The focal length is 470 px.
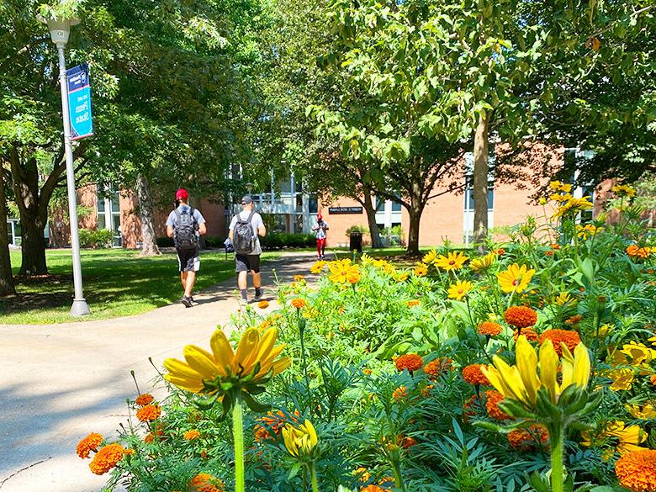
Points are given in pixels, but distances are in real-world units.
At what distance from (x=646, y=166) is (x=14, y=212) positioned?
33103mm

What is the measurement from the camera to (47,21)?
6586mm

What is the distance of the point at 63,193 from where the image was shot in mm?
26297

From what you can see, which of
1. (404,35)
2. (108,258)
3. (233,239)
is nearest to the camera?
(404,35)

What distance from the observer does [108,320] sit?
22.8 ft

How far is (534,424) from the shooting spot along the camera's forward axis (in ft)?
1.75

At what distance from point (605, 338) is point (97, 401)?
143 inches

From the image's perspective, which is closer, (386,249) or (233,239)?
(233,239)

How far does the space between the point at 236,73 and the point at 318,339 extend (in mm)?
8447

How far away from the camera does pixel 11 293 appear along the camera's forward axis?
930 cm

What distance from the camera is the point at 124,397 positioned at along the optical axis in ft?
12.6

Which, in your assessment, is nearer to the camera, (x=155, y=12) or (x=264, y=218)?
(x=155, y=12)

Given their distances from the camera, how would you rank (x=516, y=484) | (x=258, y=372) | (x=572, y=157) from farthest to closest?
1. (x=572, y=157)
2. (x=516, y=484)
3. (x=258, y=372)

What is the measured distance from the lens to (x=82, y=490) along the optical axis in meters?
2.44

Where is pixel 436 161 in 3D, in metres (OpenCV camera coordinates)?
(3.53, -2.78, 15.25)

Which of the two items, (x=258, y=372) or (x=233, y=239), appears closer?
(x=258, y=372)

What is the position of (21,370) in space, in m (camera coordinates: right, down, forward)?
(-2.99, 1.22, 4.56)

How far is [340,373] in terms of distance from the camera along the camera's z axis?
5.74 feet

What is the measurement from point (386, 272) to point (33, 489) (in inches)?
111

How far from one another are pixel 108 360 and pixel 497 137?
478 inches

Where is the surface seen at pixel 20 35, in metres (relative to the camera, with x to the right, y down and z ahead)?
(-5.10, -3.49, 7.74)

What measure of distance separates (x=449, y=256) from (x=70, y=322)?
600cm

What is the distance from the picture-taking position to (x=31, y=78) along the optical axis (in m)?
9.20
